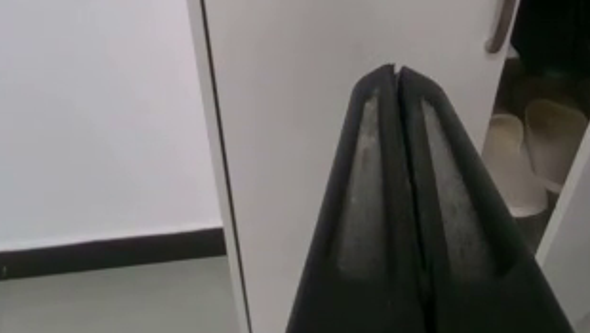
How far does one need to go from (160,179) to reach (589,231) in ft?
2.186

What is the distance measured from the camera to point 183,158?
40.86 inches

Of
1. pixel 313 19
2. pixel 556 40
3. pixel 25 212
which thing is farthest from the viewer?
pixel 25 212

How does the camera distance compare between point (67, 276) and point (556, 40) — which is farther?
point (67, 276)

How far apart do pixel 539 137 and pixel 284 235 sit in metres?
0.412

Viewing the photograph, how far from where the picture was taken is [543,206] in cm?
78.5

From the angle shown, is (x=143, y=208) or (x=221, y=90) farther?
(x=143, y=208)

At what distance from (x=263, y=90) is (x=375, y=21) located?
0.114 metres

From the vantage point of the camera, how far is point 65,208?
1.091 meters

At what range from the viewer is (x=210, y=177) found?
1073 mm

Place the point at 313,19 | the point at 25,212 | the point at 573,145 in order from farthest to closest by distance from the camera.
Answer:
the point at 25,212 > the point at 573,145 > the point at 313,19

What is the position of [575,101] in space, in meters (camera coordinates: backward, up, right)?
(-0.870, 0.094, 0.407)

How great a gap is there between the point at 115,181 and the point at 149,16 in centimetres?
33.1

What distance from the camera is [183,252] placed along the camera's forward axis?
1.195 meters

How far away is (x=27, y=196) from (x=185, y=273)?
305 mm

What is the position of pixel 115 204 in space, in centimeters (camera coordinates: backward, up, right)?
(-109.9, -6.2, -30.5)

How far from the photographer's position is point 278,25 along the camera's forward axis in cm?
49.5

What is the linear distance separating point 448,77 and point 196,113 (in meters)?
0.501

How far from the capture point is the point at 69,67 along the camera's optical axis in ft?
2.898

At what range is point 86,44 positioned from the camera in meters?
0.859

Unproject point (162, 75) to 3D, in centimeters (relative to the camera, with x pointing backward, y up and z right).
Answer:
(-90.9, 13.3, -19.0)

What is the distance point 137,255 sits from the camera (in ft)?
3.892
